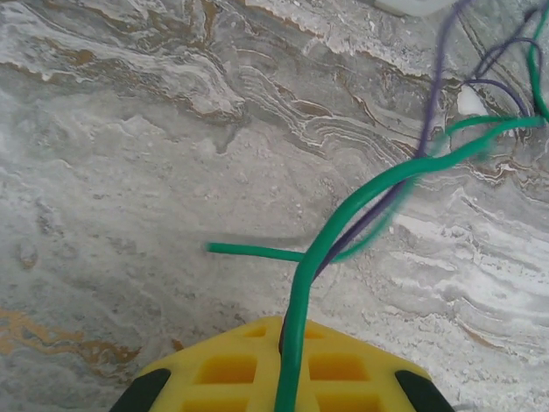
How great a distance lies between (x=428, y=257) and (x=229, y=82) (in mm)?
104

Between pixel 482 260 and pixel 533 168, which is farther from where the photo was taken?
pixel 533 168

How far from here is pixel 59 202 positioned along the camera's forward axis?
96mm

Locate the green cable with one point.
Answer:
[361,202]

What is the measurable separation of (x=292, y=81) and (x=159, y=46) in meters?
0.050

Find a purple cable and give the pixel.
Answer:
[432,101]

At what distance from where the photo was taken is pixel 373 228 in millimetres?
133

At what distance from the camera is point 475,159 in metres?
0.164

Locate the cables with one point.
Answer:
(343, 219)

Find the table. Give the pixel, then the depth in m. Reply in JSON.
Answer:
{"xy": [124, 171], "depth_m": 0.104}

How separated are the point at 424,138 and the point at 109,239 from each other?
0.134m

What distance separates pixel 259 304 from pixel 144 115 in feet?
0.233

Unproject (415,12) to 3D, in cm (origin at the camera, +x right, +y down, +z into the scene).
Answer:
(6.5, -8.9, 15.6)

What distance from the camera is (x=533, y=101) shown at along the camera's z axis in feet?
0.634

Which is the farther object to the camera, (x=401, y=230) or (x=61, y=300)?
(x=401, y=230)

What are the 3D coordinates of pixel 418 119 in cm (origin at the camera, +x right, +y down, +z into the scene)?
(6.5, -3.9, 15.5)

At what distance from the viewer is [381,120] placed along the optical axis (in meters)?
0.147

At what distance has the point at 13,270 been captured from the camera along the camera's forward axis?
8.9 cm

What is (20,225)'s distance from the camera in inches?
3.60

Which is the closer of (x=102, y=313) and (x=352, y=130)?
(x=102, y=313)

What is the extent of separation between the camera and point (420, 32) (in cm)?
17.0
